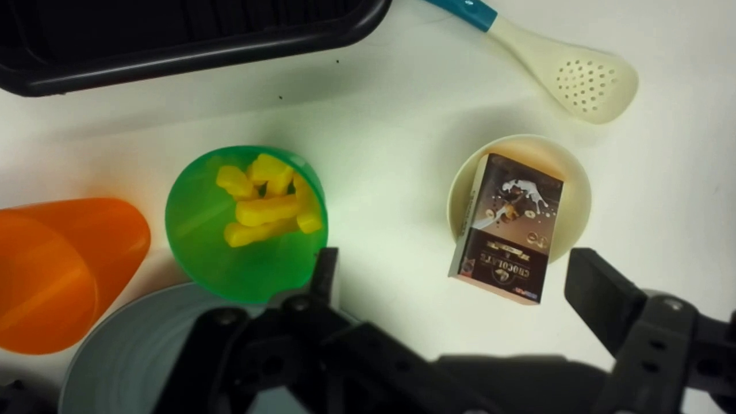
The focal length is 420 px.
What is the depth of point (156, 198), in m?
0.276
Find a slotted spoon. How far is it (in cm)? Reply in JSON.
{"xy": [589, 78], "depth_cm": 24.6}
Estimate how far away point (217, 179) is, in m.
0.225
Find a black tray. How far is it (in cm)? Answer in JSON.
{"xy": [77, 43], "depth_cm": 25.3}
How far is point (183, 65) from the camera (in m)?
0.227
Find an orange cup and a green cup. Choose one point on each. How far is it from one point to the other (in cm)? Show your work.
Orange cup: pixel (75, 242), depth ≈ 20.9 cm
Green cup: pixel (264, 268), depth ≈ 23.3 cm
Difference in the image plane ≈ 8.9 cm
Depth difference = 23.3 − 20.9 = 2.4 cm
Total distance = √(difference in the image plane² + depth difference²) = √(8.9² + 2.4²) = 9.2 cm
